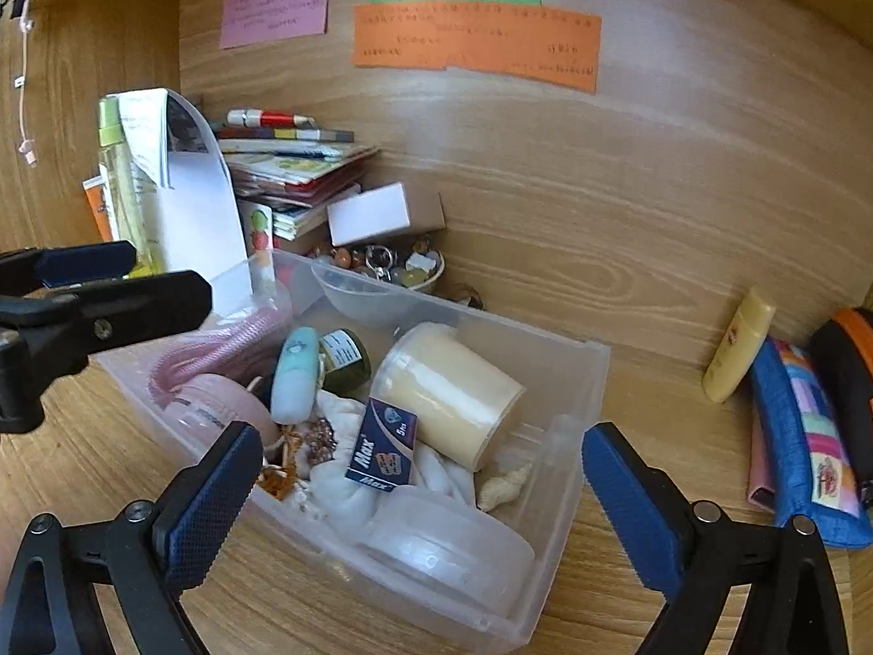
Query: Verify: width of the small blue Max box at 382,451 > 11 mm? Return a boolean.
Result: true
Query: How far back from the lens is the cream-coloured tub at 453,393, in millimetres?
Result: 187 mm
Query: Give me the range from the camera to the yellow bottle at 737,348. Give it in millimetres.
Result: 239 mm
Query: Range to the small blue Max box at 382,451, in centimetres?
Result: 16.2 cm
